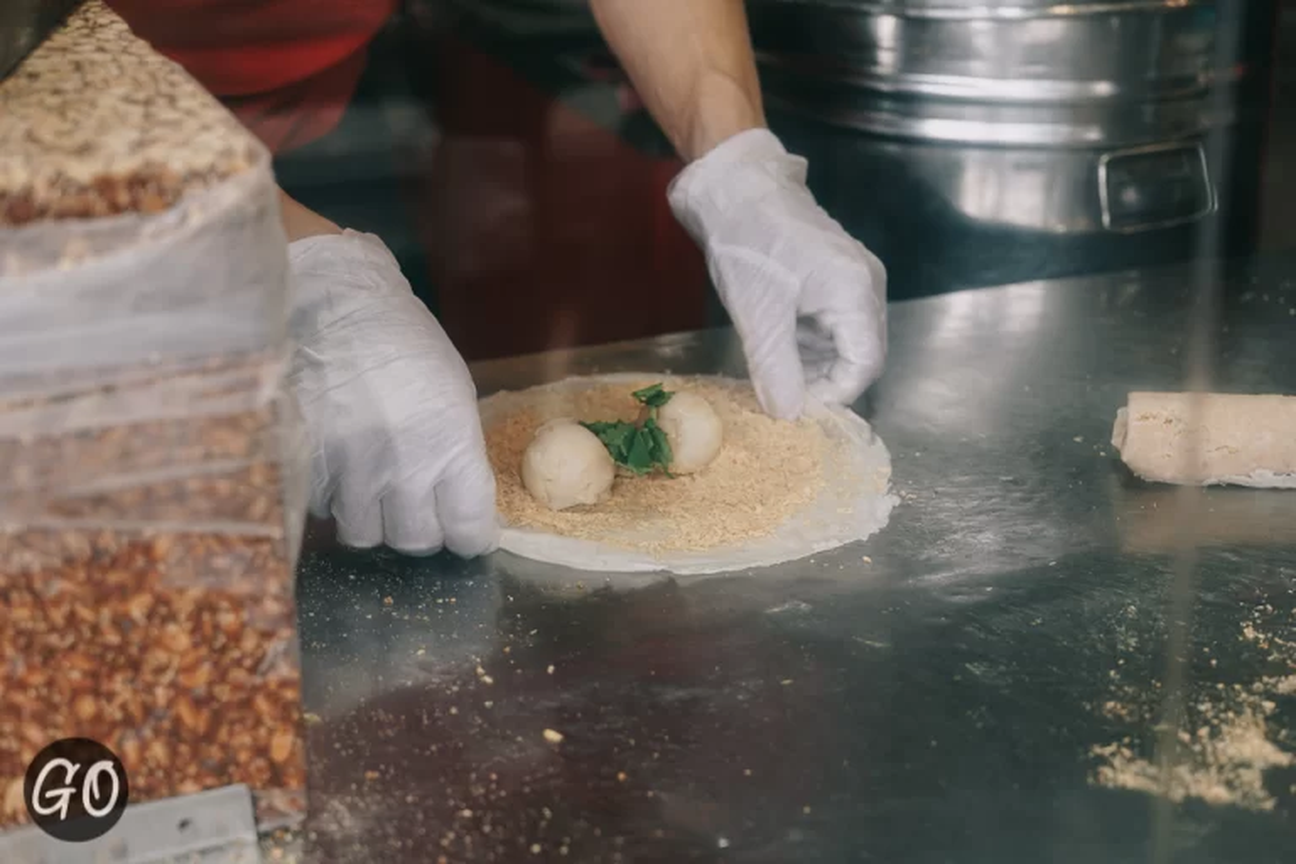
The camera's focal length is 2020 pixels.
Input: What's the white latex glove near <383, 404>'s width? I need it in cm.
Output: 9 centimeters
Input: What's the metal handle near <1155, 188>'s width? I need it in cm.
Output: 8 centimeters
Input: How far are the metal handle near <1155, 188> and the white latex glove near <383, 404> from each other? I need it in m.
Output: Roughly 0.68 meters.
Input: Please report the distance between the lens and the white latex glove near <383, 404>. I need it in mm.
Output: 1038 millimeters or so.
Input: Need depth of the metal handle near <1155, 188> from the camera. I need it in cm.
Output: Approximately 147 centimeters.
